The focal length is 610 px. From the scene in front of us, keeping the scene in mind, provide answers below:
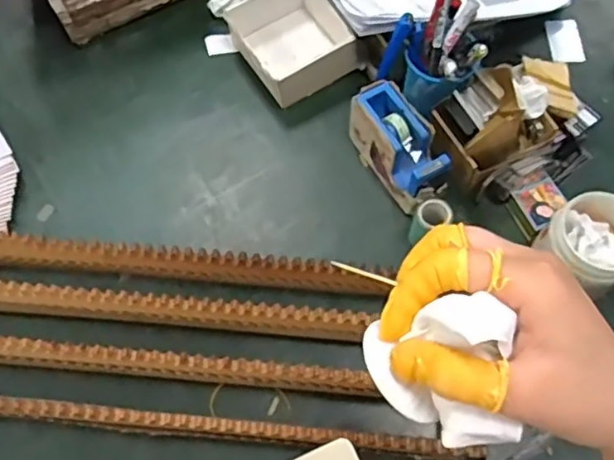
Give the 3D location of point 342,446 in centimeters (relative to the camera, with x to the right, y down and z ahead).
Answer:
(1.6, 9.4, 26.3)

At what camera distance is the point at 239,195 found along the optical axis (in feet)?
2.372

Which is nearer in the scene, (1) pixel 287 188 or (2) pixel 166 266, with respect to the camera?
(2) pixel 166 266

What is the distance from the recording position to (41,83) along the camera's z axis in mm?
796

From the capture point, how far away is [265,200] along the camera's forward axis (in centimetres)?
73.0

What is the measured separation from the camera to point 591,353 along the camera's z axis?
0.804 ft

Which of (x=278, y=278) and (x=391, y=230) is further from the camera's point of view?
(x=391, y=230)

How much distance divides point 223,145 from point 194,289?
185 millimetres

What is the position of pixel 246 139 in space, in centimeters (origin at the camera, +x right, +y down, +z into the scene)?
(-7.4, -11.2, 75.0)

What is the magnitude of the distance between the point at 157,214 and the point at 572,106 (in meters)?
0.524

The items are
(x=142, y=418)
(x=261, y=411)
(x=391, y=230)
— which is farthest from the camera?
(x=391, y=230)

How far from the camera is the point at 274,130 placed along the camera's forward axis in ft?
2.502

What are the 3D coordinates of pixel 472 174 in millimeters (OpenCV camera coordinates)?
(194, -65, 706)

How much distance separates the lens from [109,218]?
717 millimetres

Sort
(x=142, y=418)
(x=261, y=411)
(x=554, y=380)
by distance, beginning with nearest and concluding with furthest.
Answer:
(x=554, y=380) → (x=142, y=418) → (x=261, y=411)

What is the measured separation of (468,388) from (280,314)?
1.199 feet

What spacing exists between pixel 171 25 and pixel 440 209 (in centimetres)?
45.9

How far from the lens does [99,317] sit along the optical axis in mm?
623

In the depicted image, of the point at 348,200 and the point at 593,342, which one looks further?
the point at 348,200

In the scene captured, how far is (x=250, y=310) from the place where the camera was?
0.594m

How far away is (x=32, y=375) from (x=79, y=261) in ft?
0.407

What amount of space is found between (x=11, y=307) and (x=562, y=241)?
57.6 cm

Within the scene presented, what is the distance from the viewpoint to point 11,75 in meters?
0.798
